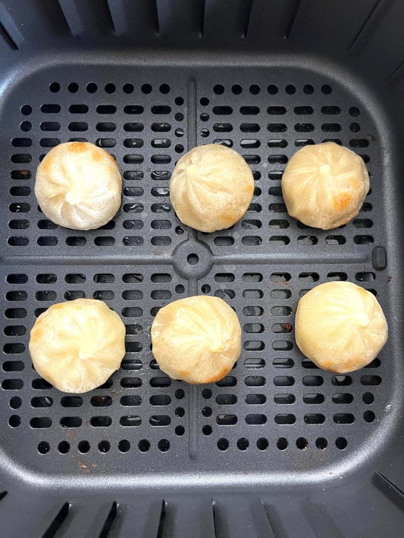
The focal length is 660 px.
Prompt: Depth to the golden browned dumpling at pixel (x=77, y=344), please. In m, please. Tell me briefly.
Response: Estimated at 0.340 m.

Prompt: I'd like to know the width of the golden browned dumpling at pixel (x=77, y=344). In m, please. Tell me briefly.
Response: Around 0.051 m, I'd say.

